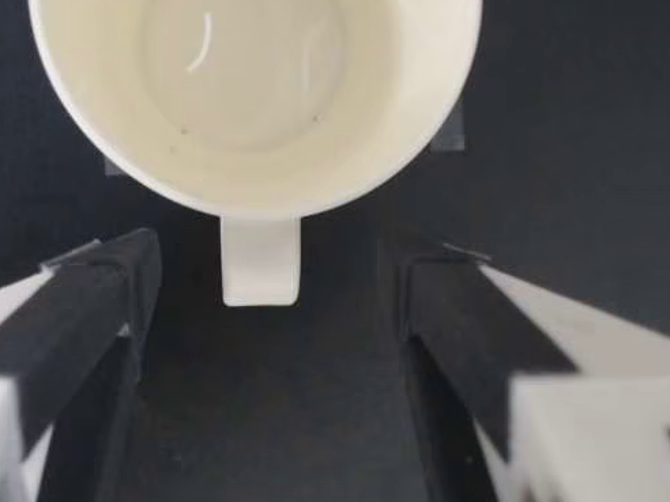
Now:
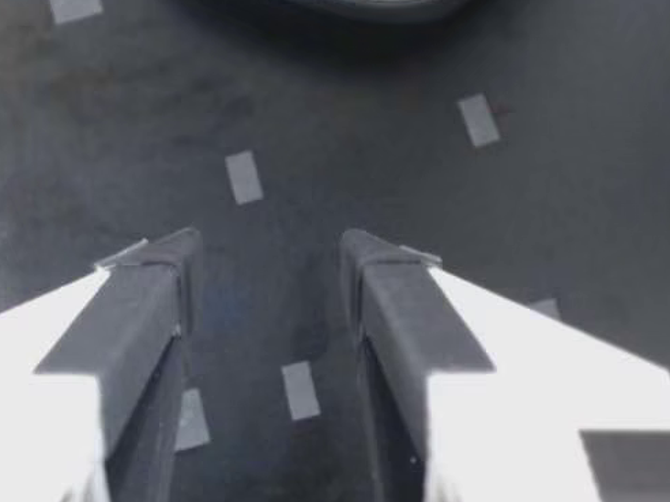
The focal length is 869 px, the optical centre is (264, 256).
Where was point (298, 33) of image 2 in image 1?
out of view
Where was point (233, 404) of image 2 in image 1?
[31, 143]
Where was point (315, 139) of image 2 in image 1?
out of view
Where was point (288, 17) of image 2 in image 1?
out of view
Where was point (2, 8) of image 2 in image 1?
out of view
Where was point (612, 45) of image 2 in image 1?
out of view
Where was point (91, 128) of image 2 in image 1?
out of view
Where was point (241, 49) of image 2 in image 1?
out of view
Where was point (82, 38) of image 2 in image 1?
out of view
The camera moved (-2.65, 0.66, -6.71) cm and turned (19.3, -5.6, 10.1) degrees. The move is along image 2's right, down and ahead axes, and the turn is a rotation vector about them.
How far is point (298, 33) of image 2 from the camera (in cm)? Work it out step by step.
Same point in image 1: out of view, so can't triangulate
Depth ≈ 32.8 cm
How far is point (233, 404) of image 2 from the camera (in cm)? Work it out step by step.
Same point in image 1: (31, 143)
Lens distortion: small
Without the rotation = (31, 143) rotated by (-19.3, 5.6, -10.1) degrees = (126, 473)
Shift in x = 126 − 233 = -107 px
Pixels from centre = 126 − 264 = -138 px
Depth = (focal length × move right − pixels from centre × move ahead) / shift = (869 × (-2.65) − (-138) × (-6.71)) / (-107) = (-2302.85 − 925.98) / (-107) = -3228.83 / (-107) = 30.2 cm
